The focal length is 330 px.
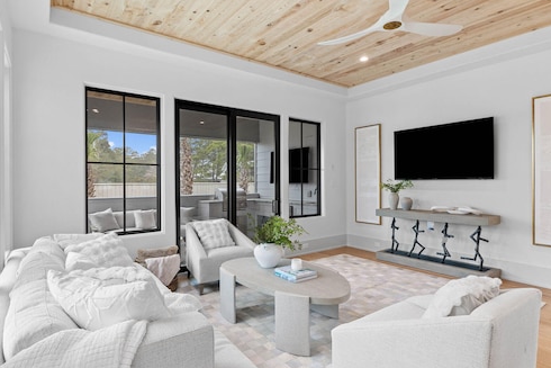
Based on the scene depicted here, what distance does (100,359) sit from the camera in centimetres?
105

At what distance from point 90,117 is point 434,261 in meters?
4.73

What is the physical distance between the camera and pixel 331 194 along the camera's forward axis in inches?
233

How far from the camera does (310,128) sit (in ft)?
19.0

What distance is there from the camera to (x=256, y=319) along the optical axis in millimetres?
2920

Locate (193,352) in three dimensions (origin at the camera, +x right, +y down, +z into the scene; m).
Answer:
(-0.31, 0.64, 1.24)

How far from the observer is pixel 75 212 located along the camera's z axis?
11.4ft

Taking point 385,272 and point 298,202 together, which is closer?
point 385,272

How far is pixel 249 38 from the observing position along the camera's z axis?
12.8 ft

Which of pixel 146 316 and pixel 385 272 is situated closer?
pixel 146 316

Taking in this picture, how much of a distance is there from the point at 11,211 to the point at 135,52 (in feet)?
6.87

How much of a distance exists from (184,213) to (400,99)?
3.82 m

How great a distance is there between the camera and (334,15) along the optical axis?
11.0 feet

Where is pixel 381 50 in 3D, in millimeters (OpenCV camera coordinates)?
(1353, -1703, 4183)

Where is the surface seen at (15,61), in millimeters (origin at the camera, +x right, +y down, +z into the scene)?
(-2515, -1184, 3177)

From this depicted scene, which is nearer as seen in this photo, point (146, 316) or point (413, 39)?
point (146, 316)

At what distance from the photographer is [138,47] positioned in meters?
3.67

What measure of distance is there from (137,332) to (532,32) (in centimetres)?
473

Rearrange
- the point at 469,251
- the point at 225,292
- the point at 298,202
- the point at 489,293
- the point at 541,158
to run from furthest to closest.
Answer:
the point at 298,202
the point at 469,251
the point at 541,158
the point at 225,292
the point at 489,293

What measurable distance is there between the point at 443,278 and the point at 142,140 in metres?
4.13

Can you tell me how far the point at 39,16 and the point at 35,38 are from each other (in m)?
0.40

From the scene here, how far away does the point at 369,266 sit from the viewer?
4.66 metres

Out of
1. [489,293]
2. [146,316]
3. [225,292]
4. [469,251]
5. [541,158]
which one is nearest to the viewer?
[146,316]
